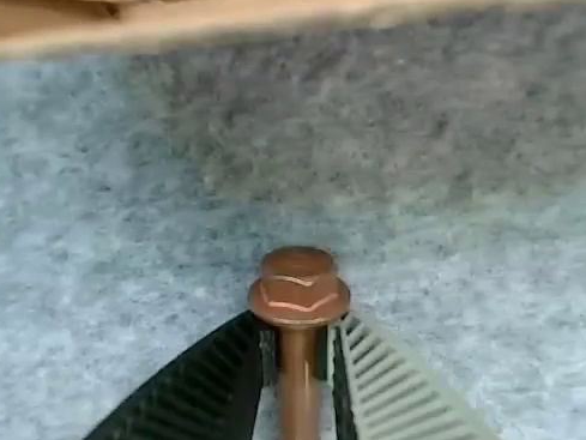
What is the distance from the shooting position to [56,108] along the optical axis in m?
0.098

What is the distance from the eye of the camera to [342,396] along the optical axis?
99mm

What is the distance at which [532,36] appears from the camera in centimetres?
9.0

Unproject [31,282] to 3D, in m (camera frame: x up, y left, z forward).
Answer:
(-0.013, 0.054, 0.113)

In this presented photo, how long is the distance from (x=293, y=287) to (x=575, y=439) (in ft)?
0.258

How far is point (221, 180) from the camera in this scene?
10.3cm

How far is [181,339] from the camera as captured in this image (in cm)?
11.7

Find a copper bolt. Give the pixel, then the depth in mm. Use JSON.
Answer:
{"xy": [298, 361], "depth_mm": 111}

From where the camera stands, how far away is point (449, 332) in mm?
113

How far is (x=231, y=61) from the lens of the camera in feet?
0.310

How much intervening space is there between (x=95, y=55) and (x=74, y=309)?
0.053 meters

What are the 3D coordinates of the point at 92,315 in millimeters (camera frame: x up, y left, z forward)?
(-20, 42, 115)

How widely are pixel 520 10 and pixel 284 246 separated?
0.059m

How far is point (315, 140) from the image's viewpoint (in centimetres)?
9.9
